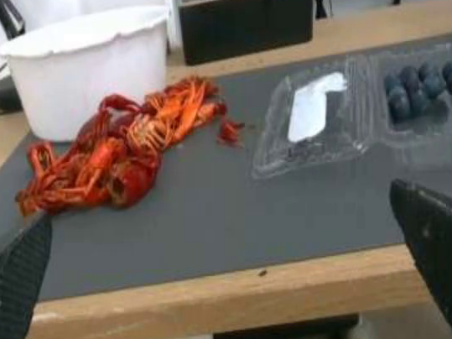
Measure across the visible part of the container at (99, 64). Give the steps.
Actual span ≈ 18.8 cm
Edges: (20, 98), (165, 37)
Apparent span = √((165 - 20)² + (98 - 37)²) = 157 px
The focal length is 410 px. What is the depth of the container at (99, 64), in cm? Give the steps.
Depth = focal length · actual span / apparent span = 410 · 18.8 / 157 = 49.1 cm
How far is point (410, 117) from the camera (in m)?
0.394
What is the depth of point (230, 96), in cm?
53.7
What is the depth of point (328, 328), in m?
1.209
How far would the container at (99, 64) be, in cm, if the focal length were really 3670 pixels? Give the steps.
Depth = focal length · actual span / apparent span = 3670 · 18.8 / 157 = 439.5 cm
